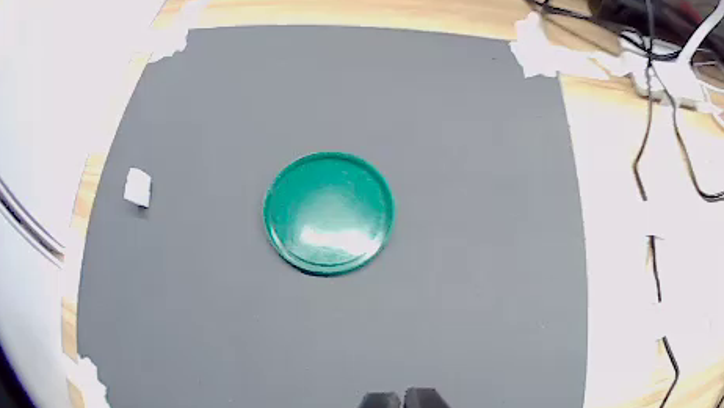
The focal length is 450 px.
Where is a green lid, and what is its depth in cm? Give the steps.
Location: (326, 204)
Endpoints: (276, 247), (382, 177)
Size in the image = √((382 - 276)² + (247 - 177)²) = 127 px
Real size ≈ 8.5 cm
Depth = focal length · real size / size in the image = 450 · 8.5 / 127 = 30.1 cm
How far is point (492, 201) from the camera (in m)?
0.299
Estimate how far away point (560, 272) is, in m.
0.272
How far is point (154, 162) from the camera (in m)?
0.307
